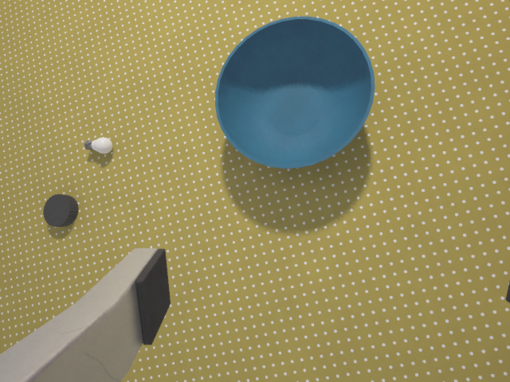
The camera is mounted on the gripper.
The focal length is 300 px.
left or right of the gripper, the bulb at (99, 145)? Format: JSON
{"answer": "left"}
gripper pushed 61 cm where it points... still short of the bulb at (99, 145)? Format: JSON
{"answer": false}
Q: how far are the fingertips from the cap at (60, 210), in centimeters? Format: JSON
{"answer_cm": 39.2}
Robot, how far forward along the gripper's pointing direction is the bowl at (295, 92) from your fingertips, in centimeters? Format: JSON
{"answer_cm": 26.8}
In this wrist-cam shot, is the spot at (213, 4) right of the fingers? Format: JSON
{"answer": false}
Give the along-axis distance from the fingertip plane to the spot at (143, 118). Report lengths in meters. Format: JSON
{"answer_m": 0.308}
